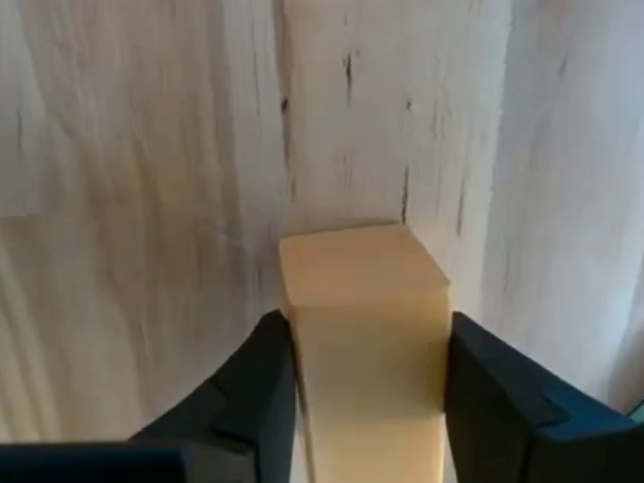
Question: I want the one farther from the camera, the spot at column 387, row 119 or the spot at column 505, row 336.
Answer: Of the spot at column 387, row 119 and the spot at column 505, row 336, the more distant from the viewpoint is the spot at column 505, row 336.

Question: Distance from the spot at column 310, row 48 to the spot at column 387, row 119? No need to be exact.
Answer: Going straight from the spot at column 387, row 119 to the spot at column 310, row 48 covers 2 centimeters.

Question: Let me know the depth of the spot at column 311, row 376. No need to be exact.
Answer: In this image, the depth of the spot at column 311, row 376 is roughly 9 centimeters.

